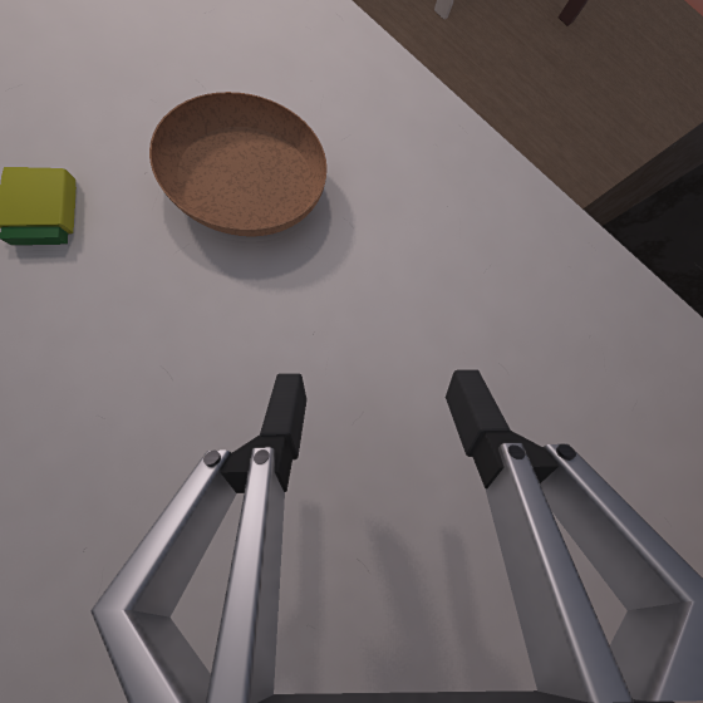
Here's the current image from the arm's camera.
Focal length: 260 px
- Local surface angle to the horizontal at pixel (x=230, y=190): 0 deg
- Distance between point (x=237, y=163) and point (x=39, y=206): 12 cm
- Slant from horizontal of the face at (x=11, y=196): 0 deg
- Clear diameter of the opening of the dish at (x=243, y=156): 11 cm
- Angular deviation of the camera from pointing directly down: 16 deg
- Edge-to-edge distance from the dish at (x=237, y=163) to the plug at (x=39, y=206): 5 cm
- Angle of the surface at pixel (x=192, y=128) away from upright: 39 deg
